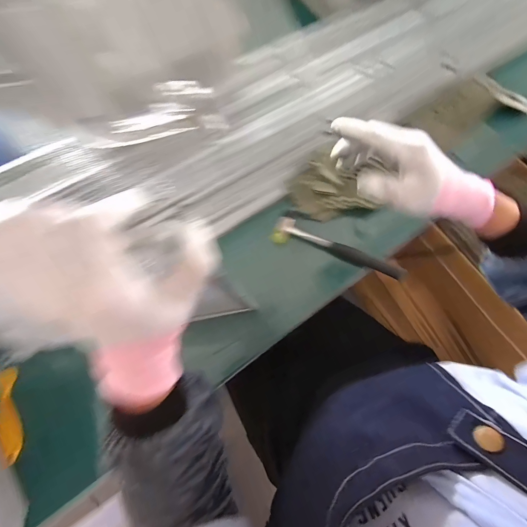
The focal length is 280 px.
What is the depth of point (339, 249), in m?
0.48
